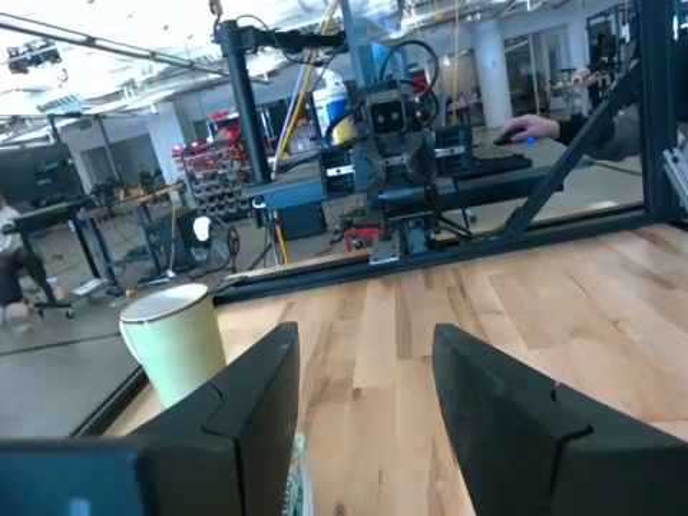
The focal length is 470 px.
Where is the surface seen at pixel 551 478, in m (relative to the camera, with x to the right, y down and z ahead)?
(0.027, 0.029, 0.061)

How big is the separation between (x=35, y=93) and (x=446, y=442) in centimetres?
446.5

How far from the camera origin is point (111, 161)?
372.5 cm

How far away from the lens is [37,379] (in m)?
2.431

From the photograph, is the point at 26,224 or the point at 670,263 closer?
the point at 670,263

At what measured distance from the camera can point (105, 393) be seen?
0.462 m

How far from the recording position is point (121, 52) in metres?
3.528

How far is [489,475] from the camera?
0.078m

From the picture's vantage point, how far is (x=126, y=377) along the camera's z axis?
0.479 m

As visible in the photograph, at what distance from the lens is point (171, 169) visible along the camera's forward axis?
383.9cm

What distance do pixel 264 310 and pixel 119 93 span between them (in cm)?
386.0

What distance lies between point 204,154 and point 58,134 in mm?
1355

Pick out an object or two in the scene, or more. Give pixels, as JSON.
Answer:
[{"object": "tub", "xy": [179, 344]}]

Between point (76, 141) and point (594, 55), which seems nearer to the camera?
point (594, 55)

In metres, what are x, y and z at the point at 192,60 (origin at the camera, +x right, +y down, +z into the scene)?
(-1.226, -1.596, 3.713)

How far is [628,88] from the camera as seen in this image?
0.555 meters

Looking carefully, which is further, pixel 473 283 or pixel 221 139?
pixel 221 139

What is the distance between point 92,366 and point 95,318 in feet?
2.376
